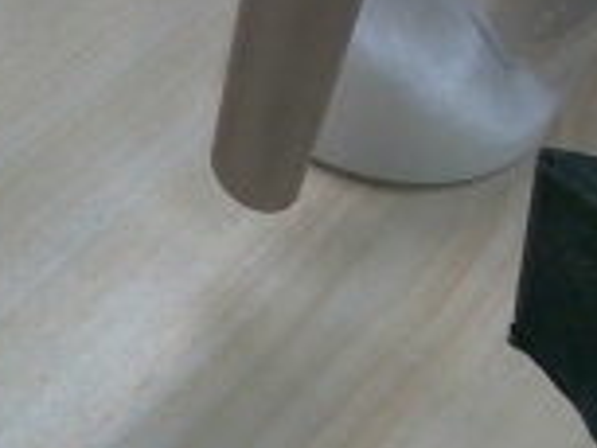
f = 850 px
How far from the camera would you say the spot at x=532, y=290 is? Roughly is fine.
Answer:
about 4 in
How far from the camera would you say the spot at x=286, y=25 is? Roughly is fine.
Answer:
about 5 in
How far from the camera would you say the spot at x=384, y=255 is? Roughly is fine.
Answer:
about 7 in
